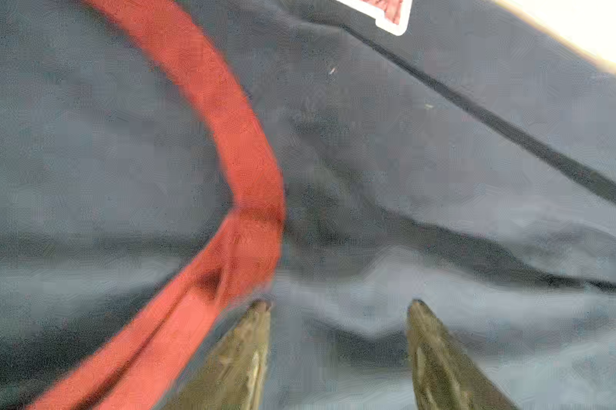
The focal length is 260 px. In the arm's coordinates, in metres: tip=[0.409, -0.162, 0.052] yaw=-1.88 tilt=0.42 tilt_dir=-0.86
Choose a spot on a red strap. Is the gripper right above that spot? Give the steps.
Red strap: pixel (166, 334)
Spot straight below the gripper: (313, 270)
Gap right in the picture: about -0.067 m
Gap up in the picture: about -0.019 m
Picture right, in the arm's axes = (cos(yaw), sin(yaw)) = (cos(-1.88), sin(-1.88)) = (-0.304, -0.953)
Picture up, in the arm's axes = (-sin(yaw), cos(yaw)) = (0.953, -0.304)
Move = gap right * picture right + gap up * picture up = -0.067 * (-0.304, -0.953) + (-0.019) * (0.953, -0.304) = (0.002, 0.070) m
Goal = tip + move = (0.409, -0.162) + (0.002, 0.070) = (0.411, -0.092) m
Distance to move = sqrt(0.002^2 + 0.070^2) = 0.070 m
Lined up (within 0.02 m)? 0.070 >= 0.02, so no
